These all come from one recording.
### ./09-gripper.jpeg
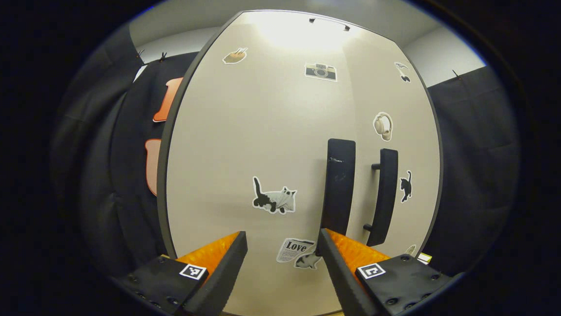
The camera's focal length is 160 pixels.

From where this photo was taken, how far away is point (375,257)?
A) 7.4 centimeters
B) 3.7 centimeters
A)
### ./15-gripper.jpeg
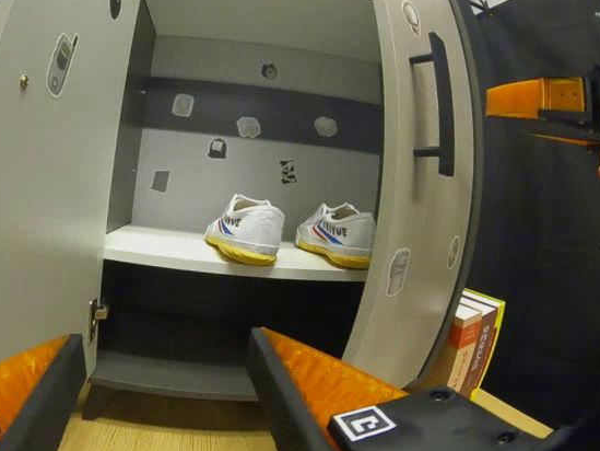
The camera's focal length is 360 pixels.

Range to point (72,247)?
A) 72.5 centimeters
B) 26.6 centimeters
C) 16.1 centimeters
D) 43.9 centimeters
B)
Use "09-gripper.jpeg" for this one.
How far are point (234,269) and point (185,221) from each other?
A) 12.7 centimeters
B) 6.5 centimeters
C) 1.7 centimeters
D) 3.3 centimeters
A)
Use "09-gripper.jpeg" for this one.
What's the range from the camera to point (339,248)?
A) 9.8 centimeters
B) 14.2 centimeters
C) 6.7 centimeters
A)
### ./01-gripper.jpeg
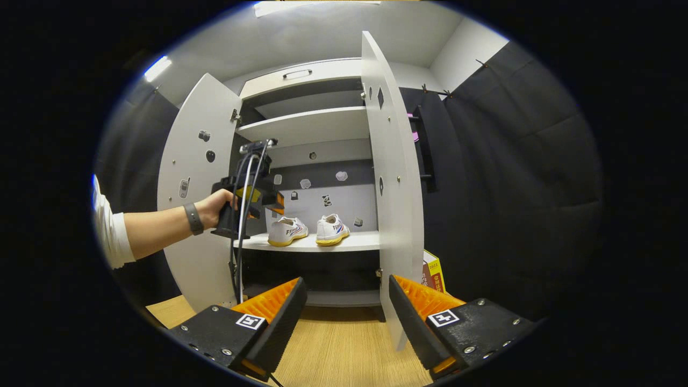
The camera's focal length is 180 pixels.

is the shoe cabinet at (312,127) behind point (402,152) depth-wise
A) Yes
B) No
A)
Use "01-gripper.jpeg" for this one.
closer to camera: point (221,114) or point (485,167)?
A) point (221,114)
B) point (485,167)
A)
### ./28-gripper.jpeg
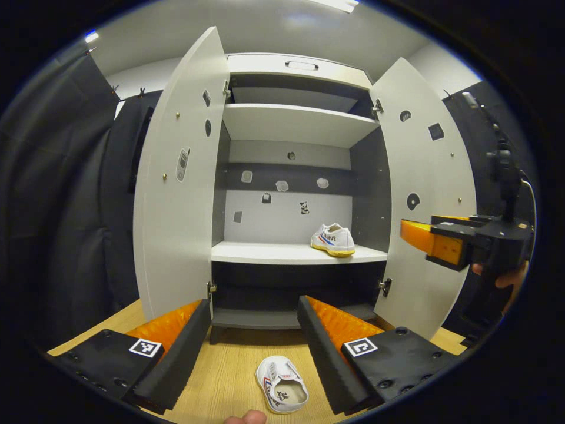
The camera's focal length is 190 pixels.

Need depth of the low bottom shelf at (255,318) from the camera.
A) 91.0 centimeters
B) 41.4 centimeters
B)
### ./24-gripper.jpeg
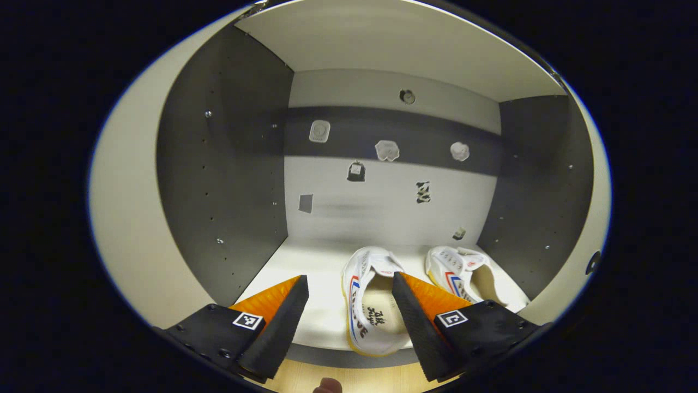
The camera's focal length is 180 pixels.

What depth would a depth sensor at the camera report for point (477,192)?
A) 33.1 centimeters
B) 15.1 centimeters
A)
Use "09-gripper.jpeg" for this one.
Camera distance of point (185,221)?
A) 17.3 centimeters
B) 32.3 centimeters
A)
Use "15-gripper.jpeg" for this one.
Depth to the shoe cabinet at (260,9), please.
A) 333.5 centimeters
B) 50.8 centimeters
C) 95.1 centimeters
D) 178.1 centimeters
B)
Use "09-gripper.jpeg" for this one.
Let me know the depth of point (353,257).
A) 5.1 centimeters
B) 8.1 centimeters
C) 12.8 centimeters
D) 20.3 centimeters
B)
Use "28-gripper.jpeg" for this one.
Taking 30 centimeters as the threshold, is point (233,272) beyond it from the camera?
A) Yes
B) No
A)
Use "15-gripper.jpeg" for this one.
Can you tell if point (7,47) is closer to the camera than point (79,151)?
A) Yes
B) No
A)
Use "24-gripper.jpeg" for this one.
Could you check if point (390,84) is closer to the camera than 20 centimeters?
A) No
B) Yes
A)
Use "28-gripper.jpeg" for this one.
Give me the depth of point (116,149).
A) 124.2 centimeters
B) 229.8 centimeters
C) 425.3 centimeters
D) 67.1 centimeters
D)
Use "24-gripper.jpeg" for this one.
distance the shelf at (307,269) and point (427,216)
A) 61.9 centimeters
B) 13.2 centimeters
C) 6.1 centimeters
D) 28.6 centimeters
D)
